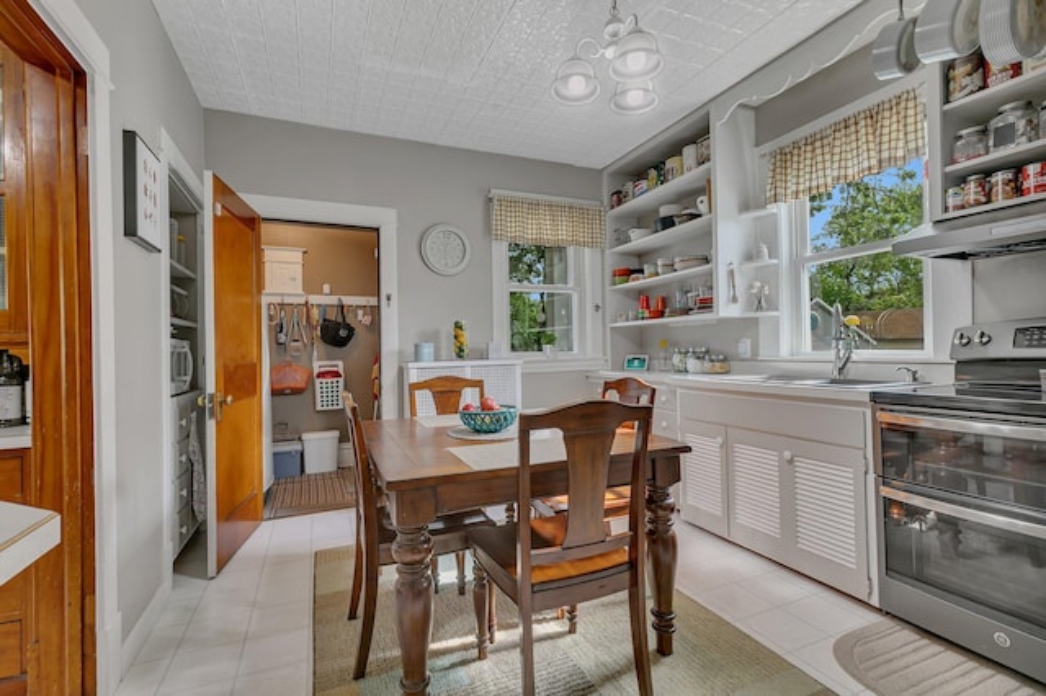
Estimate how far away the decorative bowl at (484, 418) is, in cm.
202.7
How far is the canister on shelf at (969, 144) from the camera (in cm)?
208.6
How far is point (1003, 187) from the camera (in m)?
1.968
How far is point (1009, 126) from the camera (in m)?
1.975
